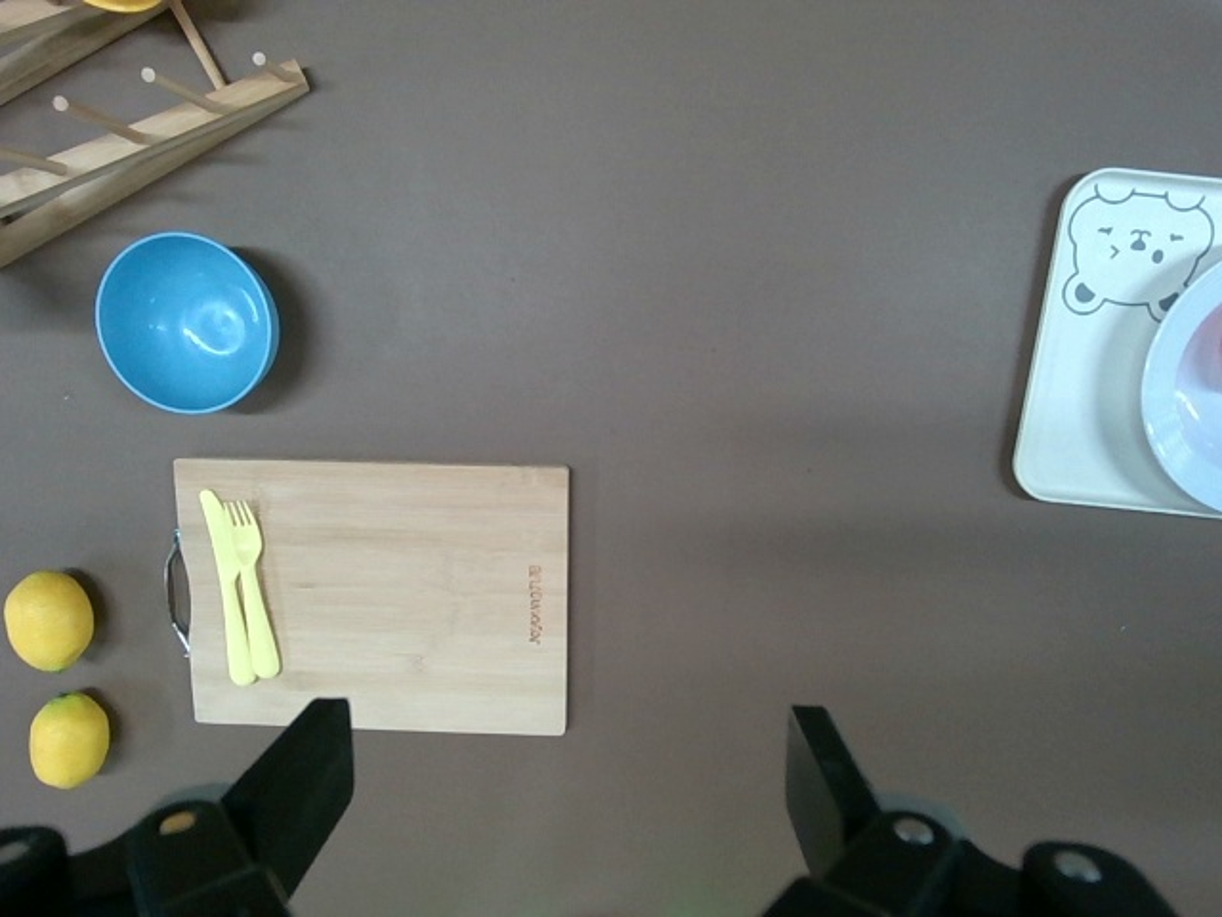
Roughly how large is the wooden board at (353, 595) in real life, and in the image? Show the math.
Real size ≈ 32.2 cm
Opposite edges: (192, 592), (566, 601)
Size in the image = √((566 - 192)² + (601 - 592)²) = 374 px
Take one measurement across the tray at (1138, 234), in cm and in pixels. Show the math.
Real size ≈ 26.6 cm
Opposite edges: (1115, 506), (1147, 173)
Size in the image = √((1147 - 1115)² + (506 - 173)²) = 335 px
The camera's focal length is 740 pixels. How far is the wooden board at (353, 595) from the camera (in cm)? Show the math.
Depth = focal length · real size / size in the image = 740 · 32.2 / 374 = 63.7 cm
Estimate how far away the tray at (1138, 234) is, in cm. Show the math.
Depth = focal length · real size / size in the image = 740 · 26.6 / 335 = 58.8 cm
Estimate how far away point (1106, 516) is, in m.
0.623
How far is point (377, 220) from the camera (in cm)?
59.0
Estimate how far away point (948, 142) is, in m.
0.575
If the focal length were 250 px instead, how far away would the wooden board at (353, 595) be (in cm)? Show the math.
Depth = focal length · real size / size in the image = 250 · 32.2 / 374 = 21.5 cm
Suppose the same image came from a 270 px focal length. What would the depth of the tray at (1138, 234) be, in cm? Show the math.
Depth = focal length · real size / size in the image = 270 · 26.6 / 335 = 21.4 cm
